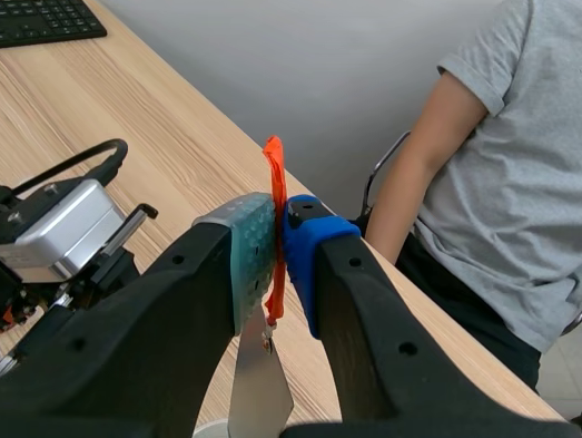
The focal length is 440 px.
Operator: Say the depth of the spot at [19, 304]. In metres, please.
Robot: approximately 0.262 m
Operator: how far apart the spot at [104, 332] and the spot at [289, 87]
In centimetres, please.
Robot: approximately 94.7 cm
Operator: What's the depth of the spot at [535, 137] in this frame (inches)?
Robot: approximately 26.6 in
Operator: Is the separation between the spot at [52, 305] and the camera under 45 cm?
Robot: yes
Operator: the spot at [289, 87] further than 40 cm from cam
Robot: yes
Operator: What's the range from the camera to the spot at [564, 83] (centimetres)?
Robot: approximately 64.3 cm
